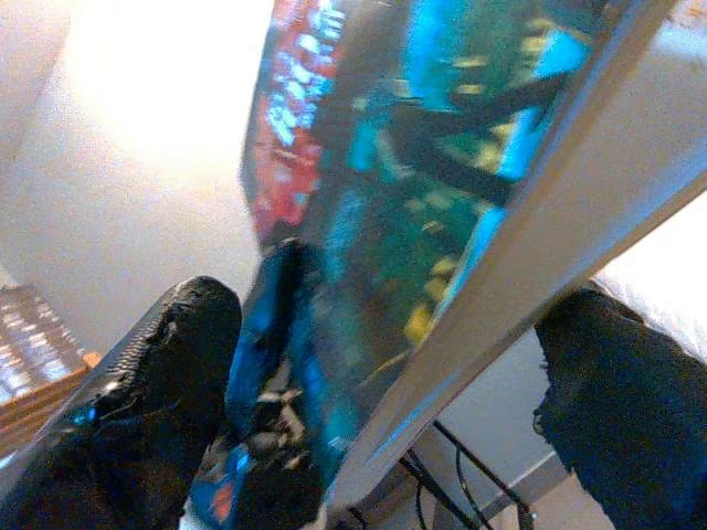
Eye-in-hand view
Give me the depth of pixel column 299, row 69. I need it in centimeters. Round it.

17

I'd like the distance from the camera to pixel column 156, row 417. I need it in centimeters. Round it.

6

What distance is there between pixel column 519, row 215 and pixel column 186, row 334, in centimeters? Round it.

6

